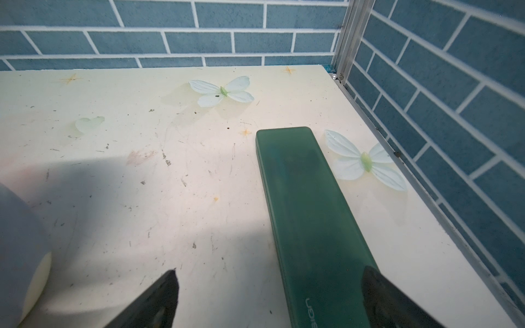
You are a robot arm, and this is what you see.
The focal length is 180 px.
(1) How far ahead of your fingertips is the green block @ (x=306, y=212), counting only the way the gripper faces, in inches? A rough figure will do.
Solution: roughly 3in
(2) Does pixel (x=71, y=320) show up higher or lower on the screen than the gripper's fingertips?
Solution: lower
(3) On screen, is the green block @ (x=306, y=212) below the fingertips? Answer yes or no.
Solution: no
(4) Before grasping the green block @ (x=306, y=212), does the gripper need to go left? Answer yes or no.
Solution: no
